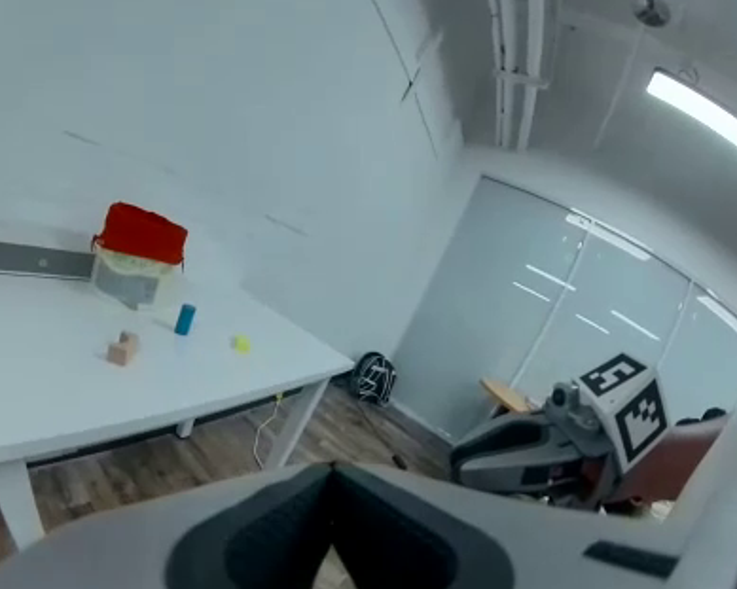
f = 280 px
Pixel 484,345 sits 2.6 metres from the camera.
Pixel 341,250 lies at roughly 1.6 metres from the camera.
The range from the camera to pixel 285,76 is 0.8 metres.
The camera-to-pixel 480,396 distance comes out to 2.6 metres.
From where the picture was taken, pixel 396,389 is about 2.8 metres away.
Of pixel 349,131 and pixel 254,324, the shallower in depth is pixel 254,324.
